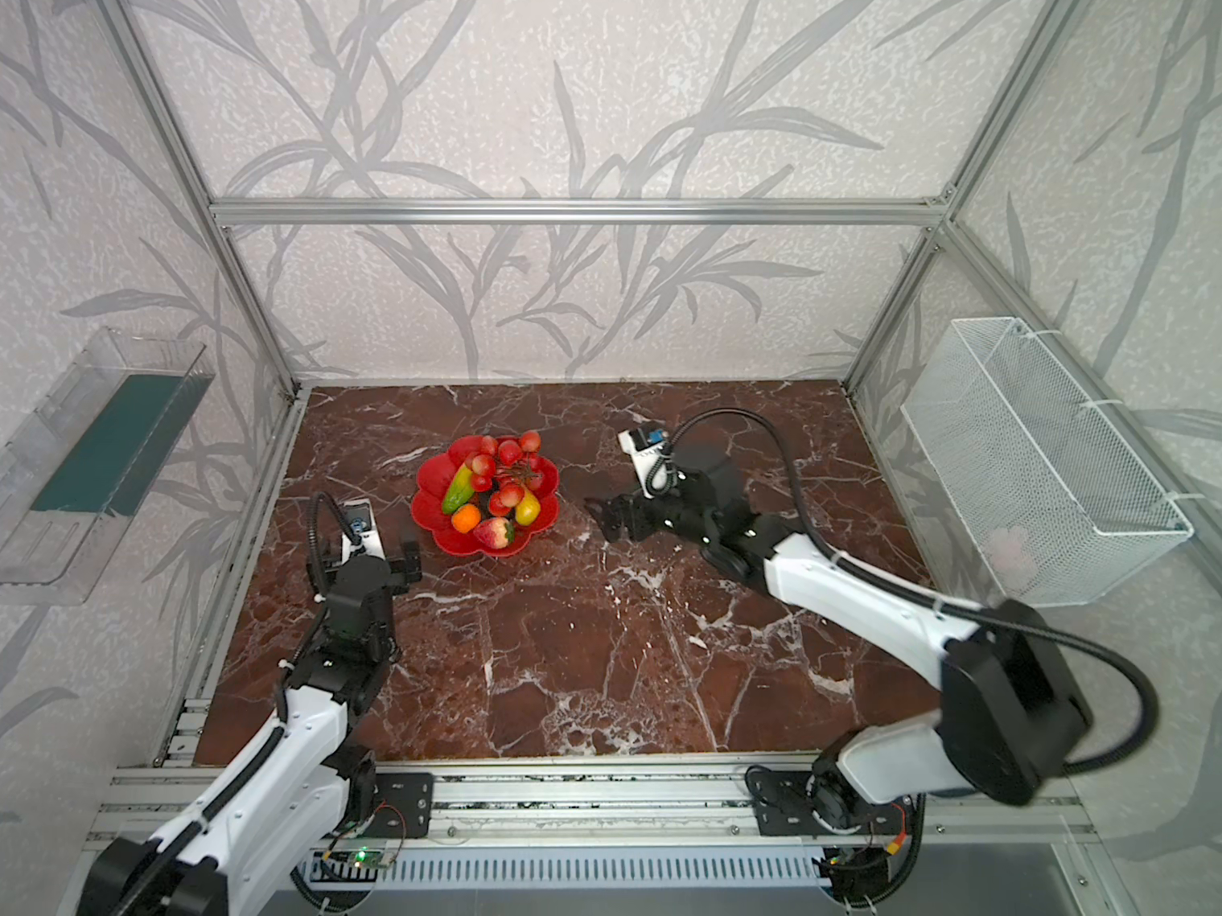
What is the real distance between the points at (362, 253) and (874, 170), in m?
0.858
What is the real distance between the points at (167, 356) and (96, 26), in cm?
42.2
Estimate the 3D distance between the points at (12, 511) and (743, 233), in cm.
108.9
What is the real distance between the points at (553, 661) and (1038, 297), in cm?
85.9
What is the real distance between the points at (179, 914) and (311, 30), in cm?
94.4
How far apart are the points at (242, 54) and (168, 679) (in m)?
0.901
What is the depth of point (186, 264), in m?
0.936
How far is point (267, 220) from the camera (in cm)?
98.1
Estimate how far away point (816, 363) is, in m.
1.260
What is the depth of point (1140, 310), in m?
0.686
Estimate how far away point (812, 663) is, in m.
0.872
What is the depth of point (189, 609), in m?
0.944
